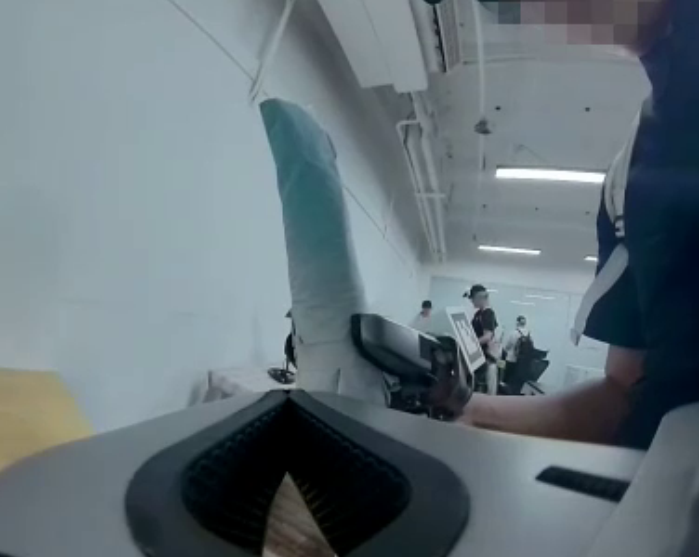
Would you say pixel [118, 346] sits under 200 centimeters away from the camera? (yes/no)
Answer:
yes
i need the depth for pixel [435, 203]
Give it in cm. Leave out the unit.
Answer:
374.7
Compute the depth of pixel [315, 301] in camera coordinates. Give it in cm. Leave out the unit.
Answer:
22.3
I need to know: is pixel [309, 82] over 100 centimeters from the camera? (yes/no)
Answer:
yes
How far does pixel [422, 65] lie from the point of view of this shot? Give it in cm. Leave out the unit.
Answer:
166.3
